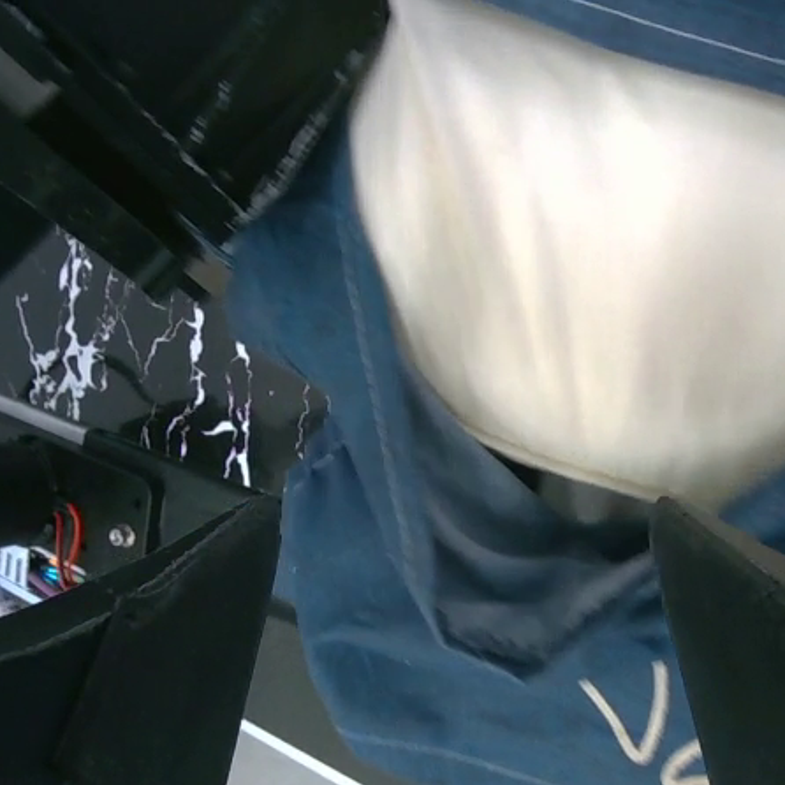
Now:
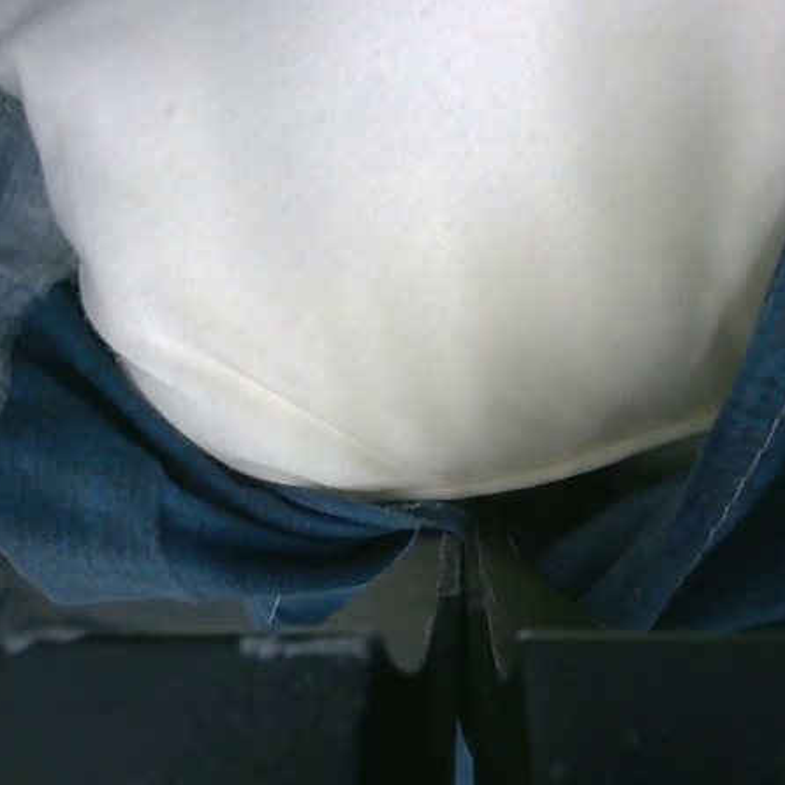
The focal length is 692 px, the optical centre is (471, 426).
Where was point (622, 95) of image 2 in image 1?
out of view
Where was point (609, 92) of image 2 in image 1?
out of view
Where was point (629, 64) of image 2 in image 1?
out of view
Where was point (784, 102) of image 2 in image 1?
out of view
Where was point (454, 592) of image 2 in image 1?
on the gripper
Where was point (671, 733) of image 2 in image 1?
on the gripper
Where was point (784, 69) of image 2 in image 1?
out of view
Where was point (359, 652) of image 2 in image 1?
on the gripper
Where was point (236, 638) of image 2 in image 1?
on the gripper
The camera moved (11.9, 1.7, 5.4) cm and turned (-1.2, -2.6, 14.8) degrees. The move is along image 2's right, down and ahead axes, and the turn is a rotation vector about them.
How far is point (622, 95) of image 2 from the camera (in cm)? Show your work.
Match in image 1: out of view, so can't triangulate
Depth ≈ 9.4 cm
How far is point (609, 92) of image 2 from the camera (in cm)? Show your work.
Match in image 1: out of view, so can't triangulate
Depth ≈ 9.4 cm
